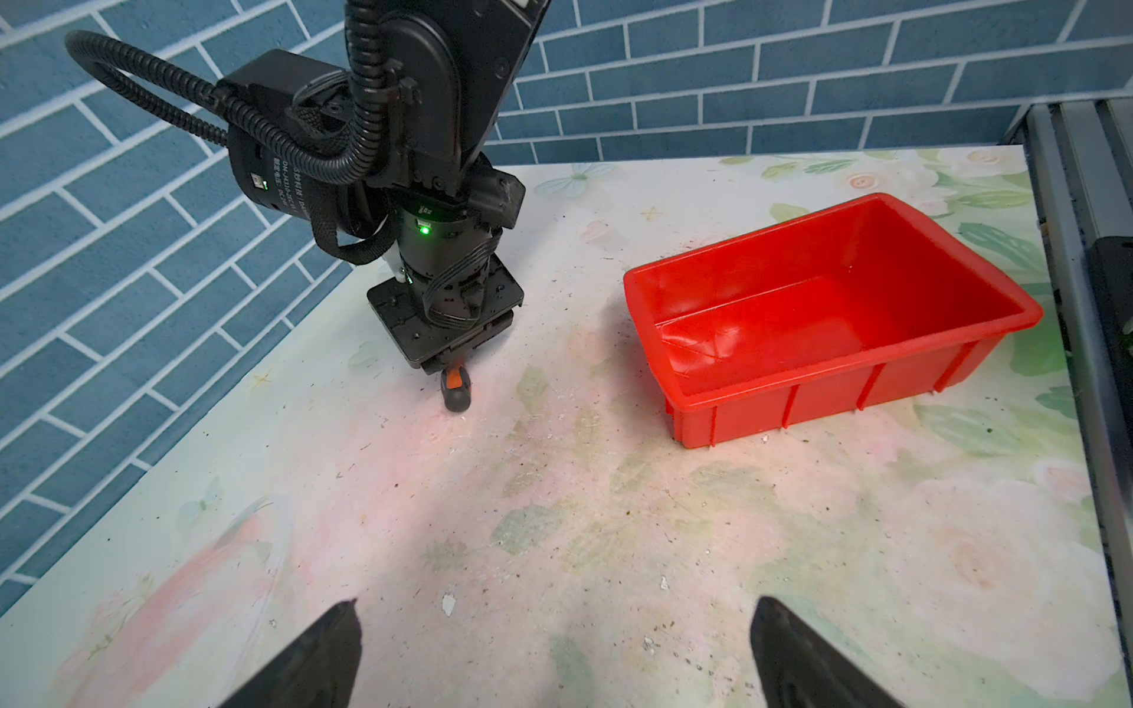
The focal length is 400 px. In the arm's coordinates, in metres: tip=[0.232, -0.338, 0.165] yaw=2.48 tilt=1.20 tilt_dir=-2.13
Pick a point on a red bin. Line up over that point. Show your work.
Red bin: at (840, 311)
Going straight down, the gripper lands at: (627, 677)
Error right in the image ~ 0.193 m
Error up in the image ~ 0.210 m
Image right, in the arm's axes = (cos(yaw), sin(yaw)) = (cos(2.48), sin(2.48)) = (-0.789, 0.614)
Image up, in the arm's axes = (-sin(yaw), cos(yaw)) = (-0.614, -0.789)
Move = error right * image right + error up * image up = 0.193 * (-0.789, 0.614) + 0.210 * (-0.614, -0.789) = (-0.281, -0.047) m
New position = tip + move = (0.232, -0.338) + (-0.281, -0.047) = (-0.049, -0.385) m
Distance to move = sqrt((-0.281)**2 + (-0.047)**2) = 0.285 m
Lined up before the move (within 0.02 m)? 0.285 >= 0.02, so no
